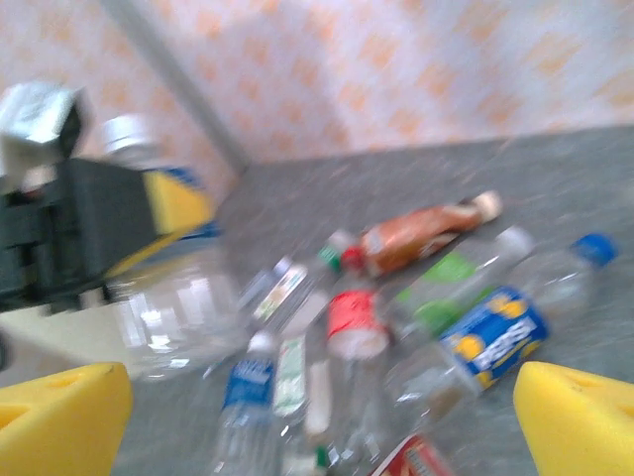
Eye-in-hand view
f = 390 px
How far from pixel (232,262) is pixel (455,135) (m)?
0.417 m
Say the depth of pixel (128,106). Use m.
0.724 m
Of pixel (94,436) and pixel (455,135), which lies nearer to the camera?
pixel (94,436)
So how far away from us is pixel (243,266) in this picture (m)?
0.639 m
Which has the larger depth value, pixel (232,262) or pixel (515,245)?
pixel (232,262)
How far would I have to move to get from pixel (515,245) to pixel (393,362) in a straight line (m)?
0.169 m
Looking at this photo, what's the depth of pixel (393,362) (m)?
0.400 m
